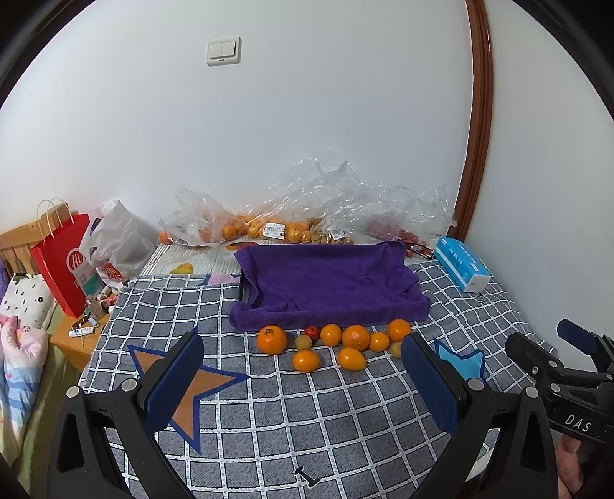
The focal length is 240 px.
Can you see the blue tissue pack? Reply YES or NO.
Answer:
YES
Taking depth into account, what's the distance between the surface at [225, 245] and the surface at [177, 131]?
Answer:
roughly 35.1 centimeters
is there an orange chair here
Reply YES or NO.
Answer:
NO
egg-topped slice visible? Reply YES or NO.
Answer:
NO
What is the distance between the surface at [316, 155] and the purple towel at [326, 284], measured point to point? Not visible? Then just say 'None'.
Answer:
Close to 35.9 centimeters.
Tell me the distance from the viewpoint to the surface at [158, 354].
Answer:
About 28.8 centimeters.
